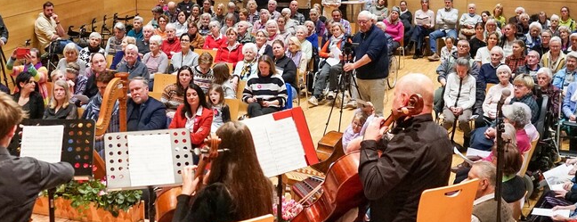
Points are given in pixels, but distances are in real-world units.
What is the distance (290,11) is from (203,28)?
141cm

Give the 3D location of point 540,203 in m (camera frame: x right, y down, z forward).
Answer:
(1.82, 0.67, 6.40)

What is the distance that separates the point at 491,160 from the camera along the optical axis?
6.21 meters

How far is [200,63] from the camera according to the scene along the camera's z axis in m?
9.42

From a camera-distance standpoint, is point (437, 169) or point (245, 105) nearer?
point (437, 169)

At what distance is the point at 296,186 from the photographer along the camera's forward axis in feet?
18.3

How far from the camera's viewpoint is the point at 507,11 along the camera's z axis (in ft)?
50.2

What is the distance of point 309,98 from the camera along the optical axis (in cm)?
1108

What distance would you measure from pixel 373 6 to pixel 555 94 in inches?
276

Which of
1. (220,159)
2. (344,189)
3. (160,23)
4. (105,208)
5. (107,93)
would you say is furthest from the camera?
(160,23)

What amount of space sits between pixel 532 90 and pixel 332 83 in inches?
133

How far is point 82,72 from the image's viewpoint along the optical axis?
929 cm

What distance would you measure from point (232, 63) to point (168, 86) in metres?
2.25

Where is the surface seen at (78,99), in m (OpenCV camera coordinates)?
(-2.06, -0.11, 8.64)

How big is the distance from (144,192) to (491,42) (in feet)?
18.5

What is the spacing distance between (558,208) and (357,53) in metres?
3.40

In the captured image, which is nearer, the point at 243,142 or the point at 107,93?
the point at 243,142

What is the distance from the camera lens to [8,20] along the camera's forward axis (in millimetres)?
12061

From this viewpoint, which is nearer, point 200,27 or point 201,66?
point 201,66

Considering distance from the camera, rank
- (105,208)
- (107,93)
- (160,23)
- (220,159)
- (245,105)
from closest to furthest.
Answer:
(220,159), (105,208), (107,93), (245,105), (160,23)

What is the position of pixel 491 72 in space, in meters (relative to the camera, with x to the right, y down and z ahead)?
(2.11, -0.40, 9.26)

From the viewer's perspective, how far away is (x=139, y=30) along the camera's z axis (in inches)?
499

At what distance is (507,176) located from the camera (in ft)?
18.5
